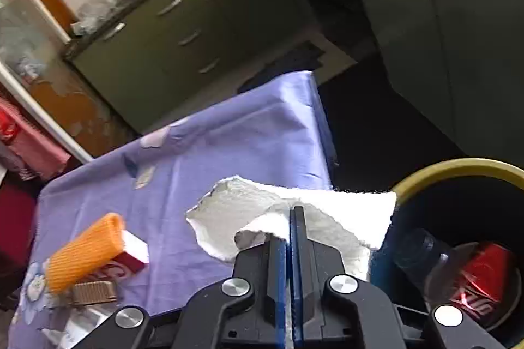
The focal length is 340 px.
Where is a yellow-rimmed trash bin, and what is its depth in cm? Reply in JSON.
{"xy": [458, 199], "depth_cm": 35.3}
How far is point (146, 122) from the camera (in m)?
2.010
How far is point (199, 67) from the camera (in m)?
1.912
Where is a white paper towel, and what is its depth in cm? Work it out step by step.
Pixel: (240, 211)
Endpoints: (186, 216), (384, 236)
Span in the image = sqrt((384 - 186)^2 + (236 - 216)^2) = 199 px
Physical span: about 8.2 cm
Distance from the camera = focal length * physical span / span in the image = 340 * 8.2 / 199 = 14.0 cm
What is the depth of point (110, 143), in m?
1.694
